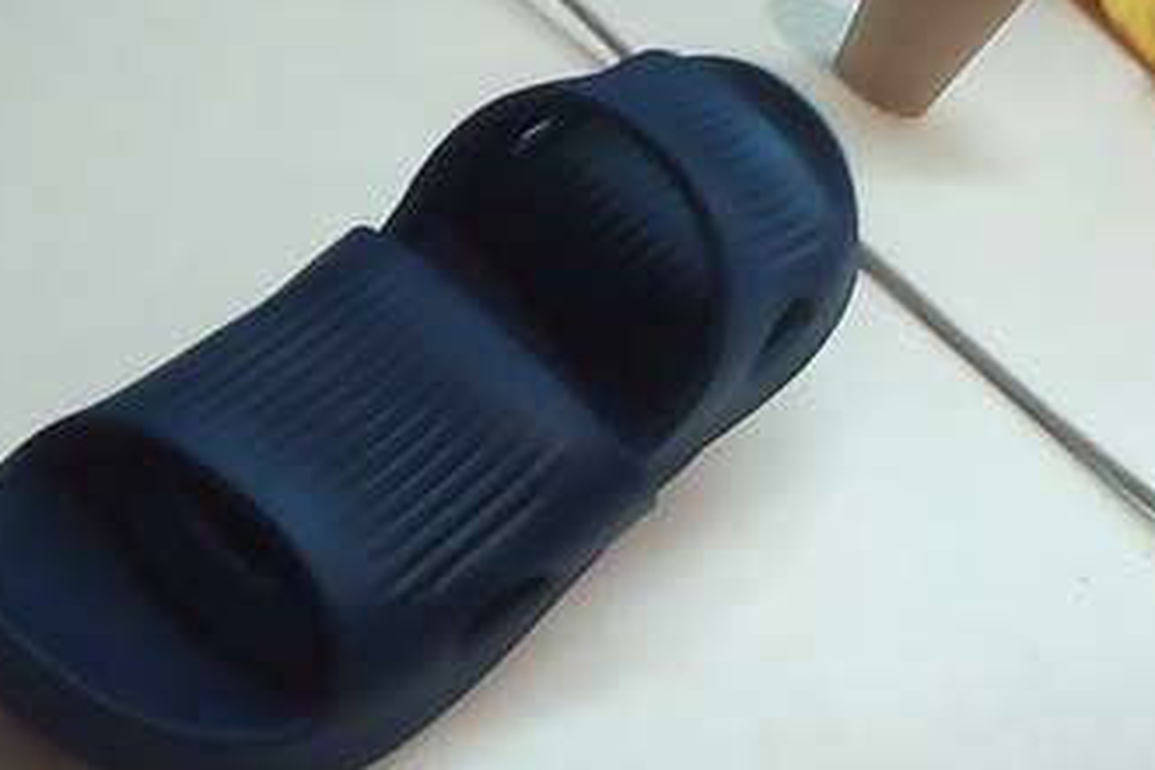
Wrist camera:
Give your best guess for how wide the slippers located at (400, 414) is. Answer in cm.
Approximately 10.9 cm.
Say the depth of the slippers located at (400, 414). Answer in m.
0.388 m or so.
